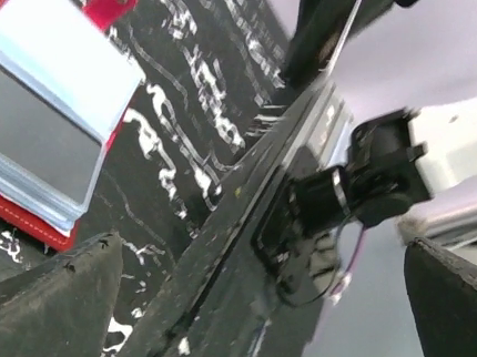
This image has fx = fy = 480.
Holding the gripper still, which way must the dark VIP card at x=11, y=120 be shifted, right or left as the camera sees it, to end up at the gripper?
Right
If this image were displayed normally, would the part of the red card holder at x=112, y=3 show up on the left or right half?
Left
